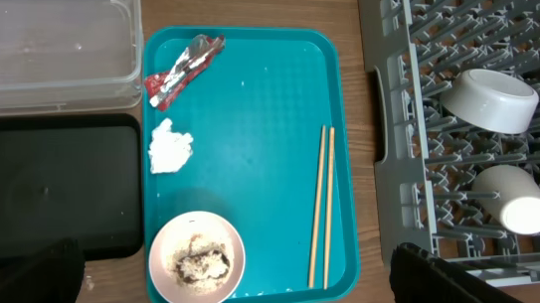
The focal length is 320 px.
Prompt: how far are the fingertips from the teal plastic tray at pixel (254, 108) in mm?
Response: 411

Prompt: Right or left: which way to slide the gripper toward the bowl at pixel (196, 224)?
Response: left

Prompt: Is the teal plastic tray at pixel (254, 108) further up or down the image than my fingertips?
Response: up

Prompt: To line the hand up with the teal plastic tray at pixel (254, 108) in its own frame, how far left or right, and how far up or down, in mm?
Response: right by 23, down by 102

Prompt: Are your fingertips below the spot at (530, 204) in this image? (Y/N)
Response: Y

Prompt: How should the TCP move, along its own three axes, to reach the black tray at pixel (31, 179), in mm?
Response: left by 279, down by 164, forward by 293

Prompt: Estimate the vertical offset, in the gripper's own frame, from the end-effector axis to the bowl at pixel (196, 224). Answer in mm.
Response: down by 217

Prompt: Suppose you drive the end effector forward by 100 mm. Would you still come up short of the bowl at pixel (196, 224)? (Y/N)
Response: Y

